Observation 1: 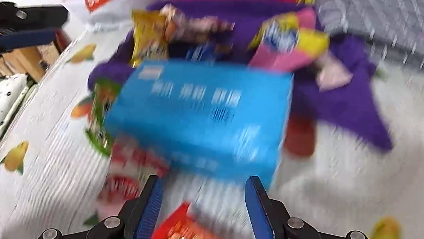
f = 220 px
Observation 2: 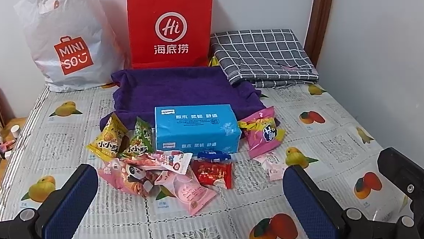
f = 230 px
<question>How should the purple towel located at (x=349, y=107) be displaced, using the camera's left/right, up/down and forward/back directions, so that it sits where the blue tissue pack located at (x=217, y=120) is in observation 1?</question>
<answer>Left 12.9 cm, then down 1.3 cm, then back 1.9 cm</answer>
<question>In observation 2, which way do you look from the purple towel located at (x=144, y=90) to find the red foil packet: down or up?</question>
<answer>Down</answer>
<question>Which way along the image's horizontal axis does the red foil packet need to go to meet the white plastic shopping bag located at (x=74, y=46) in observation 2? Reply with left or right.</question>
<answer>Left</answer>
